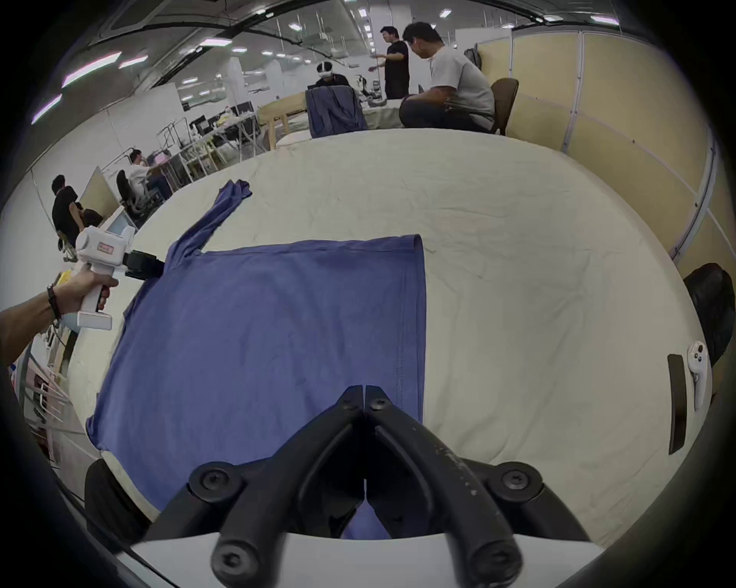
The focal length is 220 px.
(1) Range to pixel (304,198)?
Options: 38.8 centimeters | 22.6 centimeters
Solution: 38.8 centimeters
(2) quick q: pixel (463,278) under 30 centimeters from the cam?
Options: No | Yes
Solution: Yes
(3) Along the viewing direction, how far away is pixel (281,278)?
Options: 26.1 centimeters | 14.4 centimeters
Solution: 26.1 centimeters
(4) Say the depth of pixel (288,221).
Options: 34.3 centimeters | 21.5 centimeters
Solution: 34.3 centimeters
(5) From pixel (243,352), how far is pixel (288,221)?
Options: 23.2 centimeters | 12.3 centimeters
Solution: 23.2 centimeters
